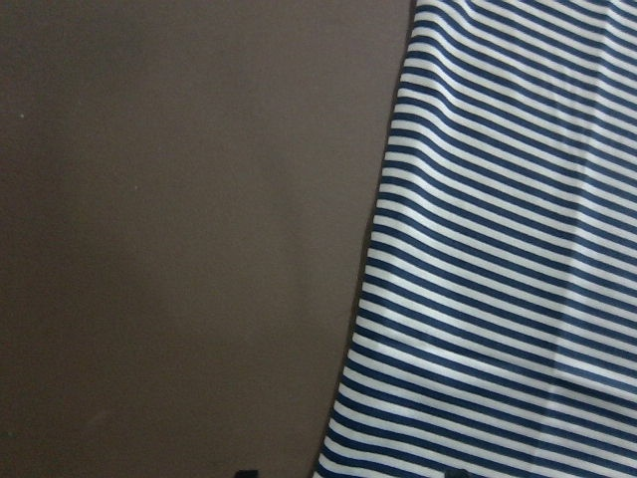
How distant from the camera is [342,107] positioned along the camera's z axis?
0.583 ft

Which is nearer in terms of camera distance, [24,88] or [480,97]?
[24,88]

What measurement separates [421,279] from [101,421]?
0.125 meters

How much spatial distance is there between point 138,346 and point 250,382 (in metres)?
0.041

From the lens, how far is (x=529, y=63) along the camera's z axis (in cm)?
19.2

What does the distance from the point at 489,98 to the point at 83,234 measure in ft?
0.536

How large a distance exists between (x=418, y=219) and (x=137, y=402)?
121 millimetres

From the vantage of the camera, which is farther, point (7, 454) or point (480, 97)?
point (480, 97)

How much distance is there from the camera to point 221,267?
168 mm

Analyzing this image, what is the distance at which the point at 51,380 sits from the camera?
157mm

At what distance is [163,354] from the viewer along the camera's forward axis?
0.163m

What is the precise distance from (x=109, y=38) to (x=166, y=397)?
0.130 meters

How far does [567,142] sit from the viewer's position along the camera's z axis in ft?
0.629

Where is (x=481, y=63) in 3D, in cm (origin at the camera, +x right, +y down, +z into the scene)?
(6.6, -7.2, 18.8)

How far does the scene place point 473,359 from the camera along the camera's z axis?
17.9 cm

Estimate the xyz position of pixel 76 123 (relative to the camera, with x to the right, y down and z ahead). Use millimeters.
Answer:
(-86, -42, 164)

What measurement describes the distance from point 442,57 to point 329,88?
47 millimetres

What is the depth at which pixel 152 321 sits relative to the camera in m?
0.163

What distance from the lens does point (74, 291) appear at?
0.160 m

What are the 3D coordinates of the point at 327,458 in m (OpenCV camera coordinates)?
(0.003, 0.078, 0.167)
